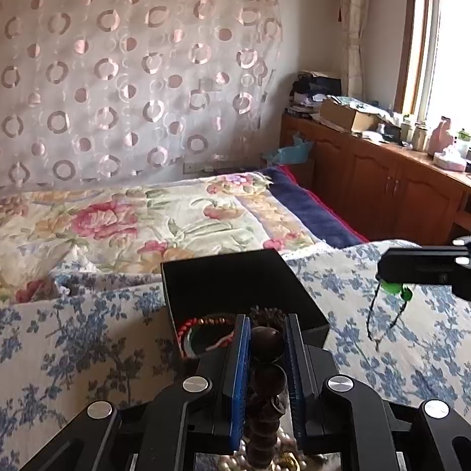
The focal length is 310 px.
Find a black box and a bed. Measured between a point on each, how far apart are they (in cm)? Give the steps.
Black box: at (238, 282), depth ≈ 34.4 cm
Bed: at (420, 358), depth ≈ 29.9 cm
Offset across the image ≈ 21.8 cm
Depth offset = 34.4 - 29.9 = 4.5 cm
Distance = √(offset across the image² + depth offset²) = √(21.8² + 4.5²) = 22.3 cm
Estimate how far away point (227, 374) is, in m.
0.085
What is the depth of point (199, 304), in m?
0.333
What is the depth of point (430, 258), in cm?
15.1
